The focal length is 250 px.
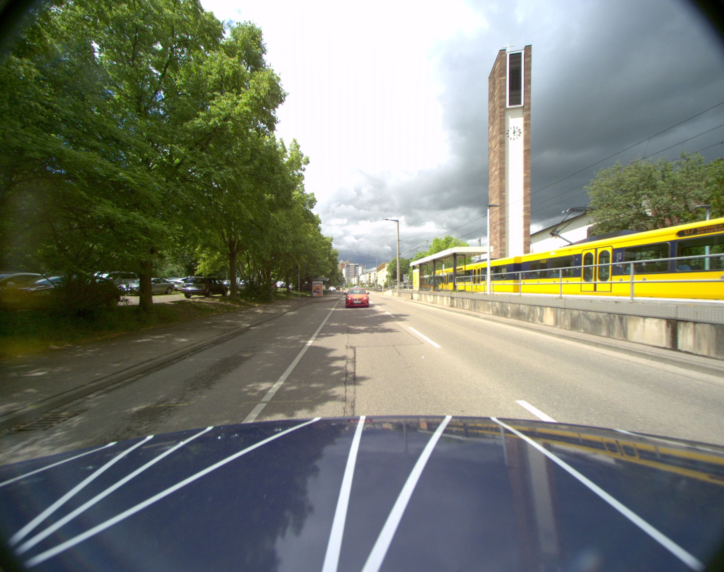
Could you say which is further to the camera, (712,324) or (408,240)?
(408,240)

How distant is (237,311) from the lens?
16328 mm

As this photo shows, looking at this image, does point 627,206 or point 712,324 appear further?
point 627,206

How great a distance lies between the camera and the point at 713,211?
47.0 feet

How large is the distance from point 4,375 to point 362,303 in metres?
14.7

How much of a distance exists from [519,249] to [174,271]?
2055 inches

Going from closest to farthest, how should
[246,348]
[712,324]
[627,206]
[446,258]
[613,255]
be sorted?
[712,324] → [246,348] → [613,255] → [446,258] → [627,206]

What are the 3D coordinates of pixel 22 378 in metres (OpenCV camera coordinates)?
(-6.11, 1.61, 4.56)

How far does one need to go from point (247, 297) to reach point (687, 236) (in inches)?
980

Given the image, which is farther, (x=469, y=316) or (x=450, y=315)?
(x=450, y=315)

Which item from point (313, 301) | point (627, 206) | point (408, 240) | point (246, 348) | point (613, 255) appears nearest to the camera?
point (246, 348)

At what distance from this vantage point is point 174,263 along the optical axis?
818cm

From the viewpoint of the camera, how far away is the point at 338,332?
9309mm

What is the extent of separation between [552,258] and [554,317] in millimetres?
9071

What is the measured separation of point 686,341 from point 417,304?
15.7 m

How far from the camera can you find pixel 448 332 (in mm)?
8563

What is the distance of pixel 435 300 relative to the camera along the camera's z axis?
705 inches

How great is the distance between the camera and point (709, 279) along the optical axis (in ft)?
26.7

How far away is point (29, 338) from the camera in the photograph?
6.34 m

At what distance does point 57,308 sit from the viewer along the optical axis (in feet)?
26.1

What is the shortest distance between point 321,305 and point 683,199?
82.5 feet

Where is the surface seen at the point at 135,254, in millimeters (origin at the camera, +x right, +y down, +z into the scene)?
(-5471, -814, 6110)

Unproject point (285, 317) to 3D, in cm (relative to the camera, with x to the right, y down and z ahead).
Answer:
(-445, 166, 1449)
